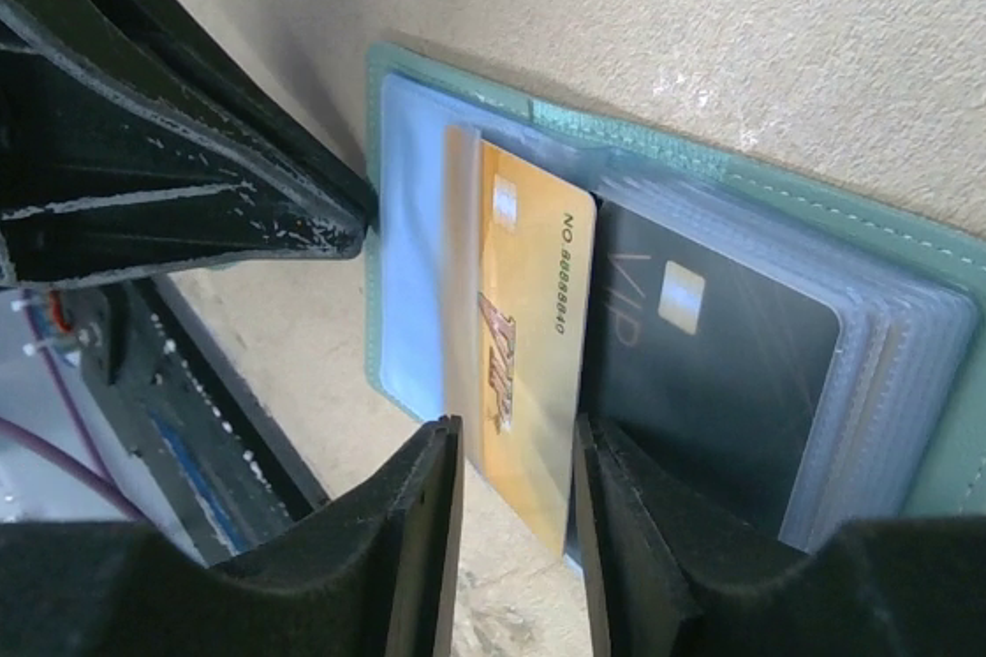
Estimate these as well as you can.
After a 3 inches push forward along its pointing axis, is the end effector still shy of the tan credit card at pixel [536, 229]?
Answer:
no
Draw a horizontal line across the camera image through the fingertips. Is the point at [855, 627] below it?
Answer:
yes
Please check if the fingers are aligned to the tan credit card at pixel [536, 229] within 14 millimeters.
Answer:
no
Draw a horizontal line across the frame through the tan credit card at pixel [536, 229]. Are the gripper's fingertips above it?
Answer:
no
